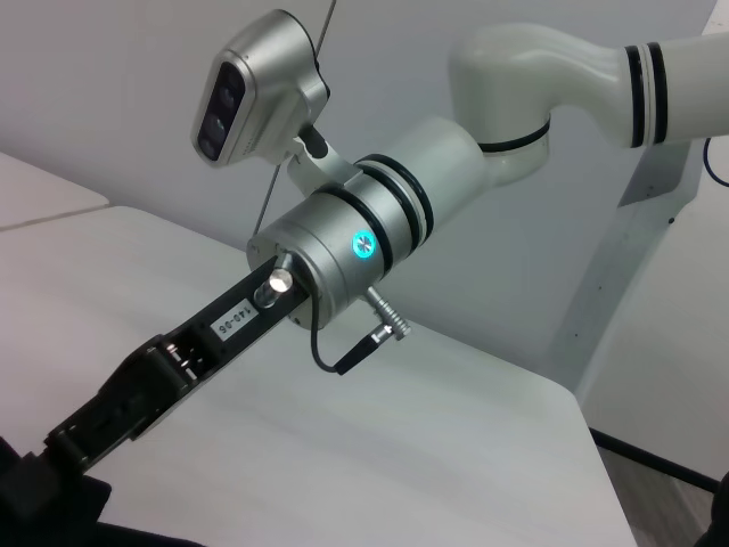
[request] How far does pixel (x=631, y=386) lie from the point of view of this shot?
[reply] It's 271.0 centimetres away.
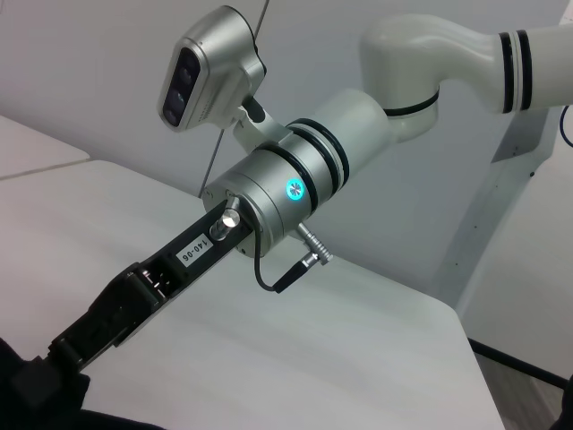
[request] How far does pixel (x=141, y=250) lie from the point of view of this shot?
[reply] It's 58.5 centimetres away.
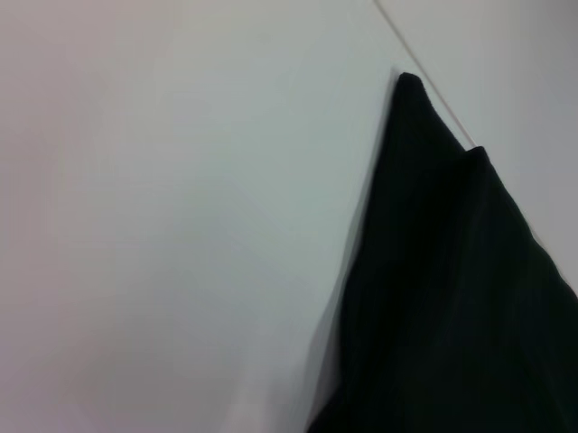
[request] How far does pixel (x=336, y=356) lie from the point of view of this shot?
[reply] It's 20.8 centimetres away.
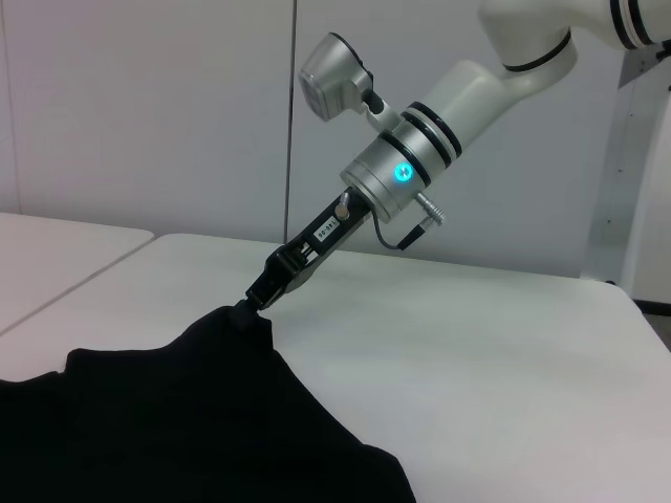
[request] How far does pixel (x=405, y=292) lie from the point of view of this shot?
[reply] It's 69.6 centimetres away.
